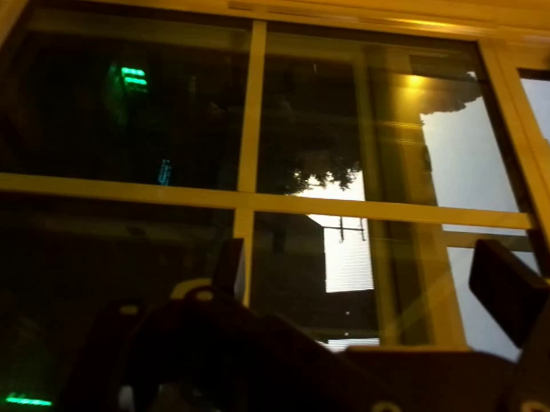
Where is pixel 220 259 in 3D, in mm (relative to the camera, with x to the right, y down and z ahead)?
(-18, 18, 139)

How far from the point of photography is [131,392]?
0.08 meters

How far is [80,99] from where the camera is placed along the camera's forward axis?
42.3cm

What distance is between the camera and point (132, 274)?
0.33 meters

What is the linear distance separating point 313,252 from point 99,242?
176mm

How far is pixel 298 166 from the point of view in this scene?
40.4 centimetres

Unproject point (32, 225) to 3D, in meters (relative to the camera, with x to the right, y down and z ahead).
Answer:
(-0.198, 0.016, 0.345)

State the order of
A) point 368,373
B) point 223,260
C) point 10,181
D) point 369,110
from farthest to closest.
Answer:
point 369,110
point 10,181
point 223,260
point 368,373

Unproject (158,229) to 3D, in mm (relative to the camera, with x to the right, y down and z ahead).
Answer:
(-98, 20, 353)

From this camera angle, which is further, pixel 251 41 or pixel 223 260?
pixel 251 41

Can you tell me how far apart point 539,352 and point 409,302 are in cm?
26.6

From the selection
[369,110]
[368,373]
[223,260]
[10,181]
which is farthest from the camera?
[369,110]

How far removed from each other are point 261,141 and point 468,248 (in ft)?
0.71

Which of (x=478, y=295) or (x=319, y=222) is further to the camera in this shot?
(x=319, y=222)

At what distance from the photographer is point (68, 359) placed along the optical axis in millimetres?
299

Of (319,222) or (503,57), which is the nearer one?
(319,222)

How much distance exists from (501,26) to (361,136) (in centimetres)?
26.0

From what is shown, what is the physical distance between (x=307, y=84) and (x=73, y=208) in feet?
0.89

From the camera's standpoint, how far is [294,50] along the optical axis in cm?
48.6

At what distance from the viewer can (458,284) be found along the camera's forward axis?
1.161 ft

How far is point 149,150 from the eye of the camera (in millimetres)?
397

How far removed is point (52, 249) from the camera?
0.34 meters

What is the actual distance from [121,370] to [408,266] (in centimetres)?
30.8
